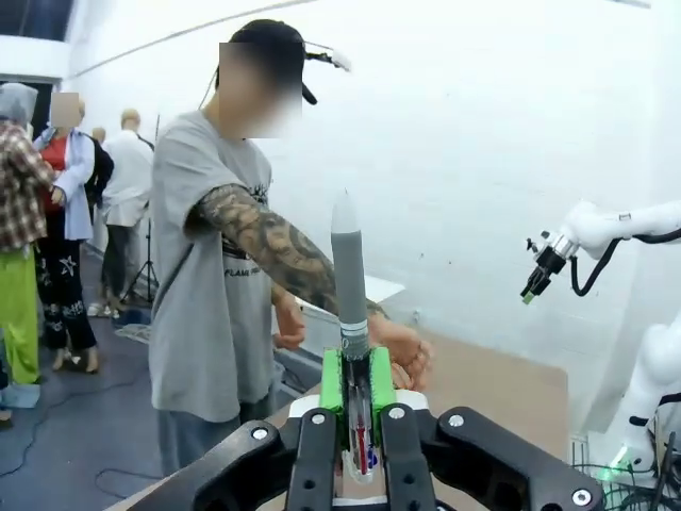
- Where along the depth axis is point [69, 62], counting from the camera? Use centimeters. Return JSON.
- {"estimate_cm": 387.5}
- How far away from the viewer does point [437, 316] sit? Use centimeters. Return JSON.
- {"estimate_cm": 220.5}
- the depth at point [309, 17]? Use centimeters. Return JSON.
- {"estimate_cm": 226.0}
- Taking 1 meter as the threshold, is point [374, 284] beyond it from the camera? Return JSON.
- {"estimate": true}
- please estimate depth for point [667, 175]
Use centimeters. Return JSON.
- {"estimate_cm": 140.6}
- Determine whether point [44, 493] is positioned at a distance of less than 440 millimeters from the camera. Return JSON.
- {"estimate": false}
